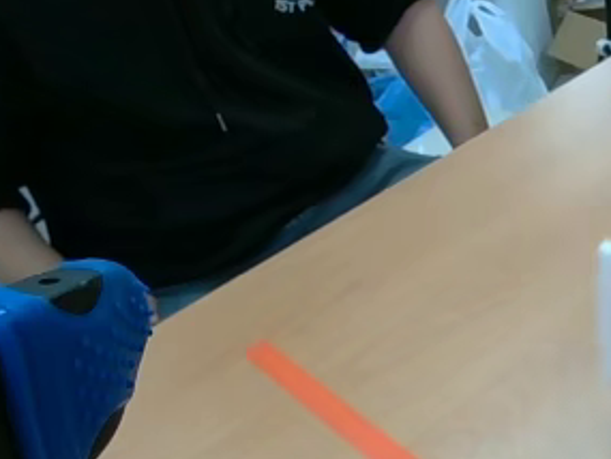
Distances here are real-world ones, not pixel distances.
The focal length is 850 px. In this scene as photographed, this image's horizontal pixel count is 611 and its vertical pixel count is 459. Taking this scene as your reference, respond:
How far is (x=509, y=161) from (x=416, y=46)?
13.30 inches

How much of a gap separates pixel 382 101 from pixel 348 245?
1.56 m

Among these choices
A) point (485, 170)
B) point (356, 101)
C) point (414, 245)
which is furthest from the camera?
point (356, 101)

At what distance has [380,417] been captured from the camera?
1.733 ft

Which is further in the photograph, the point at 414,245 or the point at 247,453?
the point at 414,245

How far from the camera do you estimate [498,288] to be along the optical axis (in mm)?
608

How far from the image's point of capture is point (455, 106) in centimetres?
104.9

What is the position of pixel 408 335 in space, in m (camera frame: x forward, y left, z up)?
(0.590, -0.073, -0.075)

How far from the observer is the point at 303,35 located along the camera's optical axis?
0.97 m

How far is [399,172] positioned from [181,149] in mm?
288

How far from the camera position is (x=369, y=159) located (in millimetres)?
1085

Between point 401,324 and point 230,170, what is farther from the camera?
point 230,170

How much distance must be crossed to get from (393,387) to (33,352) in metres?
0.46

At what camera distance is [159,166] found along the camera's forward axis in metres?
0.94

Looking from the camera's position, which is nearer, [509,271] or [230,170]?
[509,271]

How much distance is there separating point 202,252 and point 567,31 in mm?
1729

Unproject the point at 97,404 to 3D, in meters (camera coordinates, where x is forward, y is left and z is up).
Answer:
(0.116, 0.028, -0.024)

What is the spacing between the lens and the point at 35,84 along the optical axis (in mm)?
892

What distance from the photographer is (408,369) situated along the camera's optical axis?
559 millimetres

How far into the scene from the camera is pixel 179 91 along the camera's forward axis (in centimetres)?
91.6

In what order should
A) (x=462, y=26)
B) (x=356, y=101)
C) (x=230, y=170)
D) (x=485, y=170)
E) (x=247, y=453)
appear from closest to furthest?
(x=247, y=453), (x=485, y=170), (x=230, y=170), (x=356, y=101), (x=462, y=26)

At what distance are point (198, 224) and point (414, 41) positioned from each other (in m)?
0.36

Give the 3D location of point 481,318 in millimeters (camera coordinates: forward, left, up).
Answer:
(585, -124, -63)
